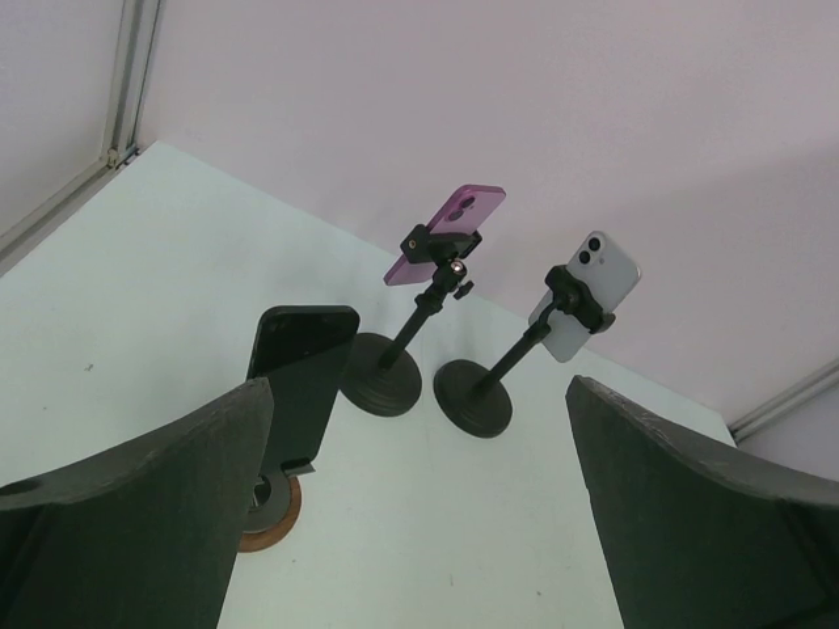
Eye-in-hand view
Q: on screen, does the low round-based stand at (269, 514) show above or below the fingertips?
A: In the photo, the low round-based stand at (269, 514) is below the fingertips.
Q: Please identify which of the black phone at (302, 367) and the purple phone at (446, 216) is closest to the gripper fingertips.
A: The answer is the black phone.
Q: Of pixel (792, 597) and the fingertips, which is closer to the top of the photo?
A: The fingertips are nearer the top of the photo than pixel (792, 597).
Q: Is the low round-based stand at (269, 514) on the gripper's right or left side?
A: For the low round-based stand at (269, 514), it's left.
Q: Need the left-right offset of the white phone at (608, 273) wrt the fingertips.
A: Roughly 19.2 cm to the right.
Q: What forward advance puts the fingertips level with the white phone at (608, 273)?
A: The white phone at (608, 273) is 28.6 cm ahead.
